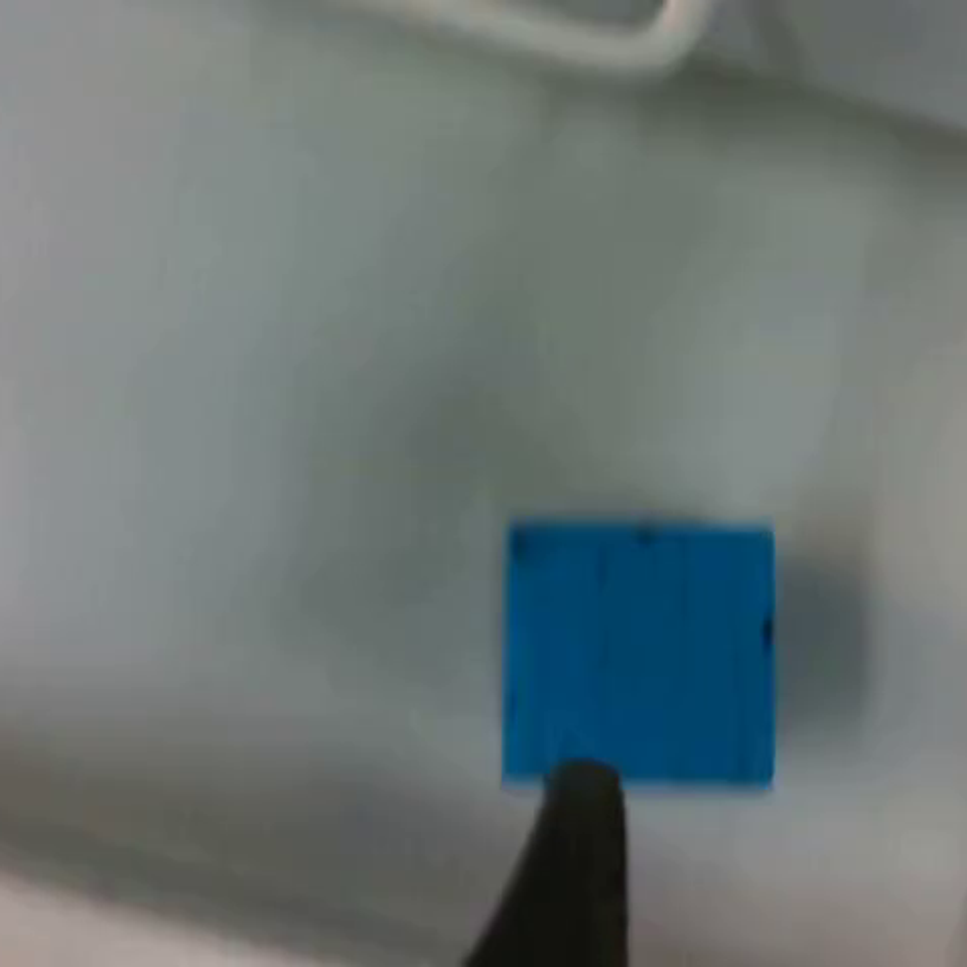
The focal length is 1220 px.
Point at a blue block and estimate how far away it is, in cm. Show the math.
Position in the image: (639, 669)
Endpoints: (507, 651), (773, 656)
Size in the image = sqrt((773 - 507)^2 + (656 - 651)^2) = 266 px
Actual size ≈ 4.9 cm
Distance from the camera = focal length * actual size / size in the image = 1220 * 4.9 / 266 = 22.5 cm
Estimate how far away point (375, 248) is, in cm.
29.5
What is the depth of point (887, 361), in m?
0.30
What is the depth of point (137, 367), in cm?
29.0
